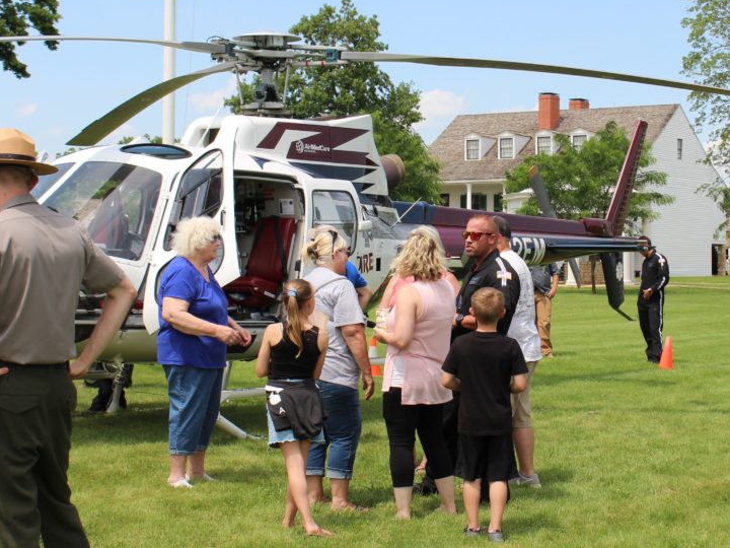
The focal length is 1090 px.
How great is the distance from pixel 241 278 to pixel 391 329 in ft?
11.7

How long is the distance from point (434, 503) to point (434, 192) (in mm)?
40287

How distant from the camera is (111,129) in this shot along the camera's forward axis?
972 cm

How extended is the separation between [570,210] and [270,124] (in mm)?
33411

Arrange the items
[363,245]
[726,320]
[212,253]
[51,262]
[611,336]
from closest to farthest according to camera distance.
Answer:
[51,262] < [212,253] < [363,245] < [611,336] < [726,320]

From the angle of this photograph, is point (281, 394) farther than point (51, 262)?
Yes

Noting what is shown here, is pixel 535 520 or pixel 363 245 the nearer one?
pixel 535 520

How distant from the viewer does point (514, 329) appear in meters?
7.69

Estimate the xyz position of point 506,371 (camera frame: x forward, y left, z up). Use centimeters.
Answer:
(643, -83, -57)

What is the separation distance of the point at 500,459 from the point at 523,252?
23.5 feet

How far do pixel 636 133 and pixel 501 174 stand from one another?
42.5 meters

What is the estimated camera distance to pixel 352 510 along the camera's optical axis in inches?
274

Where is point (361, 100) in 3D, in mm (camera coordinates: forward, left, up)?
(45782, 155, 7201)

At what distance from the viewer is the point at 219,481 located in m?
7.87

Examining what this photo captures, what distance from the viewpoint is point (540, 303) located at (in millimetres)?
16403

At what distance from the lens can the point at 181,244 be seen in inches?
296

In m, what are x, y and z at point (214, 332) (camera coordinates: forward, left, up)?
(7.22, 1.00, -0.39)

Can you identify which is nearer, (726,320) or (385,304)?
(385,304)

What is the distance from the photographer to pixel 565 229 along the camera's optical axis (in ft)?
47.2

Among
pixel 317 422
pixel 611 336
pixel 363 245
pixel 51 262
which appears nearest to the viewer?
pixel 51 262

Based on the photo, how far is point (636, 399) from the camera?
1229 centimetres

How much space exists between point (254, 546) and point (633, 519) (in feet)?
7.98

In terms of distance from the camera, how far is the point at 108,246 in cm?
914
